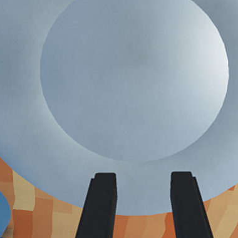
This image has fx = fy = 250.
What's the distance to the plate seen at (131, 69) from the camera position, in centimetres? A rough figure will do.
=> 18 centimetres or so.
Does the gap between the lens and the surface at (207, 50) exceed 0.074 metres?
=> Yes.
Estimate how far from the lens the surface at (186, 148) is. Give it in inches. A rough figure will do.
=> It's 8 inches away.
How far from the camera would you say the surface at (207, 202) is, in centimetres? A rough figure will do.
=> It's about 24 centimetres away.
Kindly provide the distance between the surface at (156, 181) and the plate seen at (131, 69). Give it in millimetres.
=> It comes to 99 millimetres.
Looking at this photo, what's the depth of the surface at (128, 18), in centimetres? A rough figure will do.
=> Looks like 16 centimetres.
